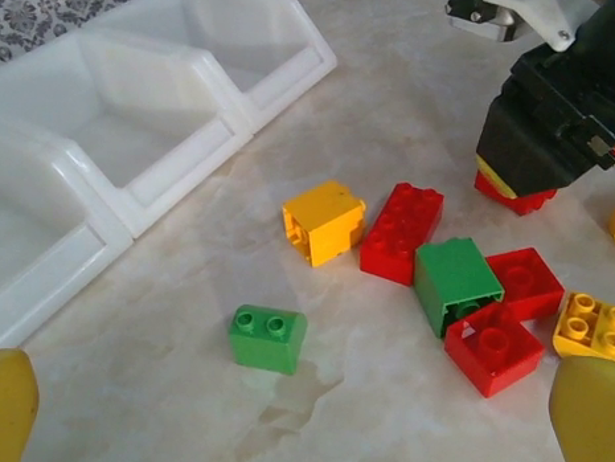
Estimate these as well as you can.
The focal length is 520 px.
Operator: Which direction, right or left, do you sweep the green brick at (456, 282) to get it closer to the gripper, as the camera sees it? Format: JSON
Robot: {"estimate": "left"}
Operator: If someone looked at this image through the back of the sheet, on which side of the small green block at (265, 335) would they see the green brick at (456, 282), right or left? Format: JSON
Robot: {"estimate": "left"}
